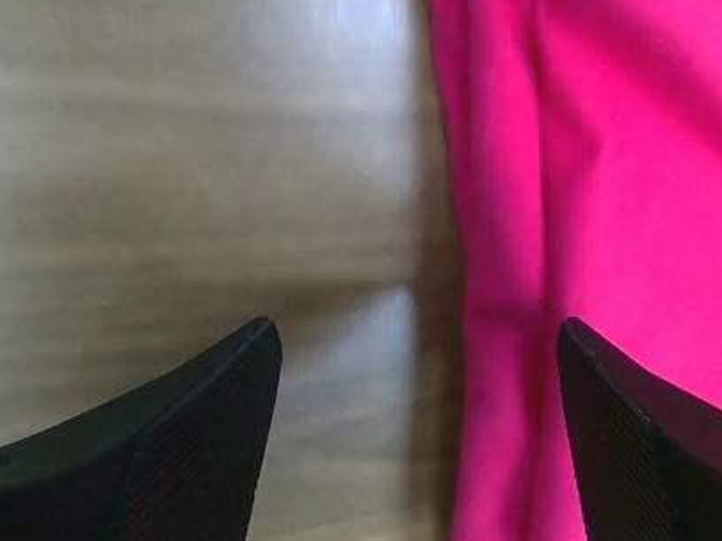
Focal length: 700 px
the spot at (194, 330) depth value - 15.6 centimetres
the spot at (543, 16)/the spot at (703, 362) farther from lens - the spot at (703, 362)
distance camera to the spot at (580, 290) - 15.8 centimetres
